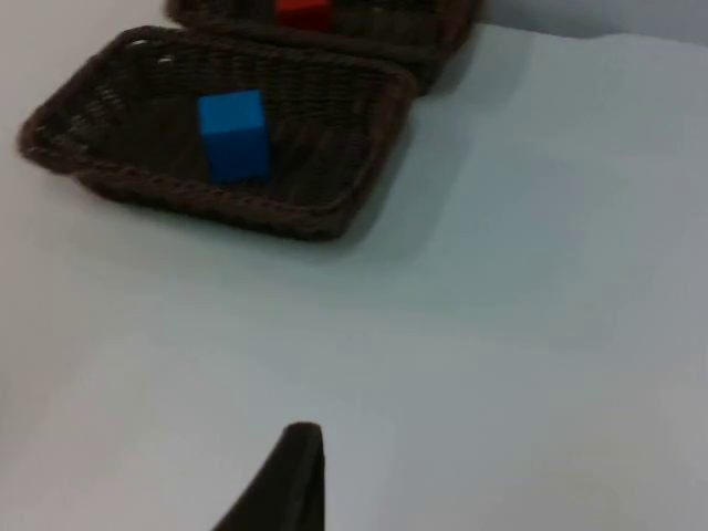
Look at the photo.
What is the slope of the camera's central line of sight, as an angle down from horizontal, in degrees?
49
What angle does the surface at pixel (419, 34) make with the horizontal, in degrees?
1
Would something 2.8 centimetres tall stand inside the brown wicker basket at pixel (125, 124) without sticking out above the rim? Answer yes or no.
yes
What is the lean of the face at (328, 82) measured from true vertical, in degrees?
20
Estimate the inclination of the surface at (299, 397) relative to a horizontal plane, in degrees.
0
